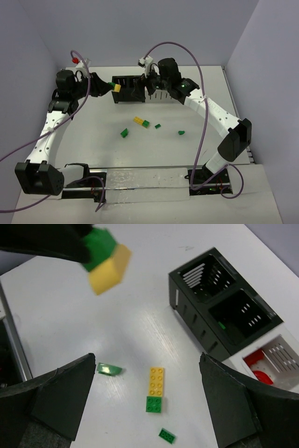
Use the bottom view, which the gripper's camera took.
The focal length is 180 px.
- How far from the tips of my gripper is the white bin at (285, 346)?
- approx 26.6 centimetres
